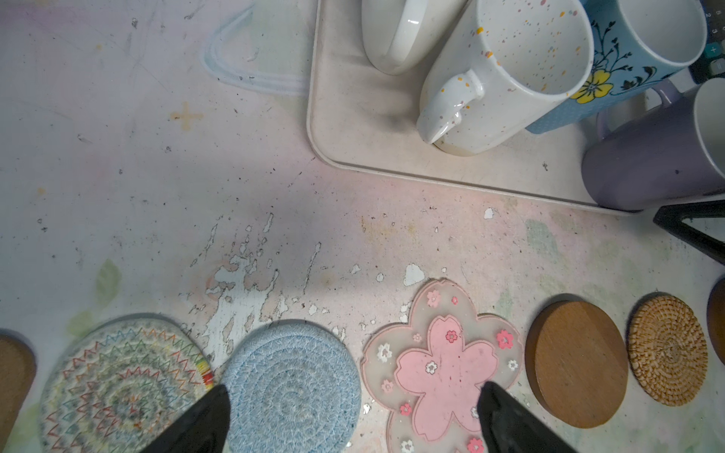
How far is the lavender ceramic mug at (647, 164) away from the point at (564, 246)? Tell me briefly.
Around 0.090 metres, point to point.
The point at (196, 209) and the cream rectangular tray at (353, 117): which is further from the camera? Tell me briefly.
It's the cream rectangular tray at (353, 117).
Determine whether the lavender ceramic mug at (647, 164) is positioned at a distance of less than 0.16 metres from the camera.
No
Depth reading at the point at (564, 246)? Tell me briefly.
About 0.273 metres.
how far apart the cream rectangular tray at (353, 117) and the point at (288, 348)
Tell me briefly.
About 0.197 metres apart.
Give me the depth of the point at (473, 400). Tell me briefly.
About 0.232 metres from the camera.
Camera distance of the point at (552, 370)? Tell me briefly.
It's roughly 0.239 metres from the lens.
